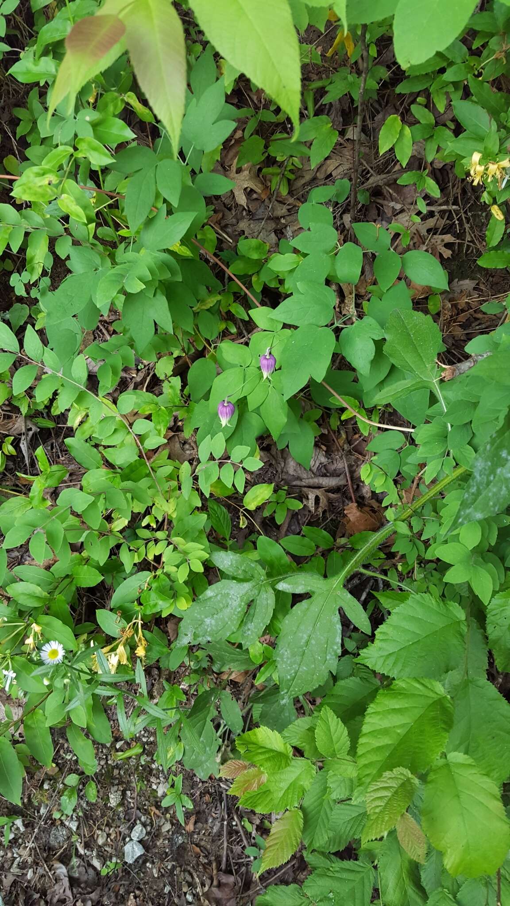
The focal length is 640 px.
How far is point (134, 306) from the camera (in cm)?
54.0
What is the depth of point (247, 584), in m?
0.56
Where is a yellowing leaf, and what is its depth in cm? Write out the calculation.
Pixel: (282, 840)
Endpoints: (260, 873), (299, 808)
Size in pixels = √((299 - 260)² + (873 - 808)²) = 76 px
Physical size ≈ 5.5 cm
Depth = focal length · physical size / size in pixels = 640 · 5.5 / 76 = 46.3 cm
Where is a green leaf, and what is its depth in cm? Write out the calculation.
Pixel: (308, 643)
Endpoints: (287, 699), (330, 581)
Size in pixels = √((330 - 287)² + (699 - 581)²) = 126 px
Physical size ≈ 10.4 cm
Depth = focal length · physical size / size in pixels = 640 · 10.4 / 126 = 52.8 cm
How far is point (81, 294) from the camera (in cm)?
53.4
